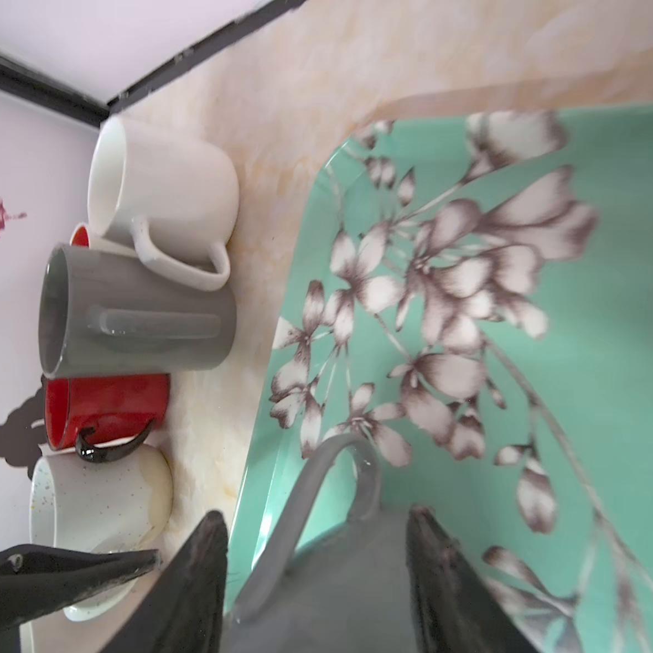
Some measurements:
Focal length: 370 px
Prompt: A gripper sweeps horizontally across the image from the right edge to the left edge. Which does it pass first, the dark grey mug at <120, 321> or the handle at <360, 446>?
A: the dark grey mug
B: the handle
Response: B

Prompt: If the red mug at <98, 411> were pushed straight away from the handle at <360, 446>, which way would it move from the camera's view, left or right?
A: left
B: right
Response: A

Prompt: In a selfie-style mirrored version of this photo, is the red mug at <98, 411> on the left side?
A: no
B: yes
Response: A

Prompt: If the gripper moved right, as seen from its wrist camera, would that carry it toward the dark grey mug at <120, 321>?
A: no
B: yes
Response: A

